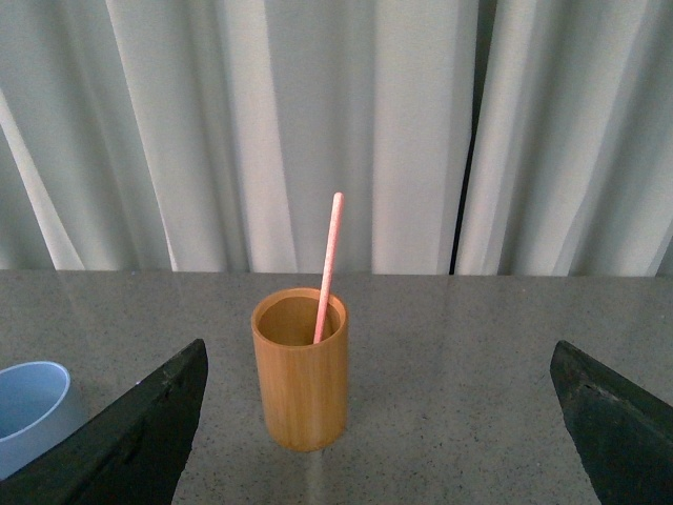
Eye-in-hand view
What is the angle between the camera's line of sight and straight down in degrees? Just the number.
62

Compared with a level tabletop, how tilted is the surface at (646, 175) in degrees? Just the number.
83

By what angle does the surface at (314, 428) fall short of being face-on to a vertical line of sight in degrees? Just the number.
87

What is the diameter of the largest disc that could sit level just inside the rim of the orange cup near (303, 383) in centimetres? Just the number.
7.5

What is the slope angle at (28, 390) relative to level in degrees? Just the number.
81

